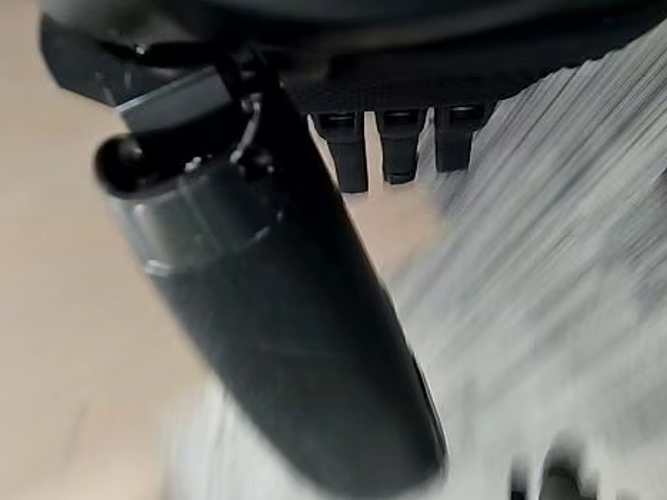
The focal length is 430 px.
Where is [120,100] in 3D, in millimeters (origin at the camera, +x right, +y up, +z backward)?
(-28, 20, -57)

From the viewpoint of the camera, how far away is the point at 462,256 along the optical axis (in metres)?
0.76

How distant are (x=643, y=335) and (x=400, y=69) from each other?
2.331 ft

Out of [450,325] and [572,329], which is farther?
[450,325]

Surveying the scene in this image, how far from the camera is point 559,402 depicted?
736mm

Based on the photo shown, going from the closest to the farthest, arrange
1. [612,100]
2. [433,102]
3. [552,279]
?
[433,102] → [612,100] → [552,279]

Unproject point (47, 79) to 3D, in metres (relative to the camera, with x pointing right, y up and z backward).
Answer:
(-0.236, 0.142, -0.360)

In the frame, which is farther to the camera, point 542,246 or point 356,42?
point 542,246

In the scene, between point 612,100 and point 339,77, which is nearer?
point 339,77

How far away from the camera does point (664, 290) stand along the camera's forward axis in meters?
0.57

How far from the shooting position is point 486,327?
783 mm

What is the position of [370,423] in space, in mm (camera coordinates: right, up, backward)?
(6, -27, -69)

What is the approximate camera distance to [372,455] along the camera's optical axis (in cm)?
7.0

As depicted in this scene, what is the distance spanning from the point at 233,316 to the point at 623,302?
702 millimetres

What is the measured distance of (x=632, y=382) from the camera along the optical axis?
639 mm

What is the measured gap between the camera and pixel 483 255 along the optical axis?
0.73 m

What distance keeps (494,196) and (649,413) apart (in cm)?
39.6

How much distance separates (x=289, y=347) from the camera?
62 mm

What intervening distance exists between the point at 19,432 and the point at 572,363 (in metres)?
0.72

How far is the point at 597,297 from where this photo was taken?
24.82 inches

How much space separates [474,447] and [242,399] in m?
0.99

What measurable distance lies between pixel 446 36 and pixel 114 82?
44 mm

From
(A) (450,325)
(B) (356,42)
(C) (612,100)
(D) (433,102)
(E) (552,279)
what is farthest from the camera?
(A) (450,325)
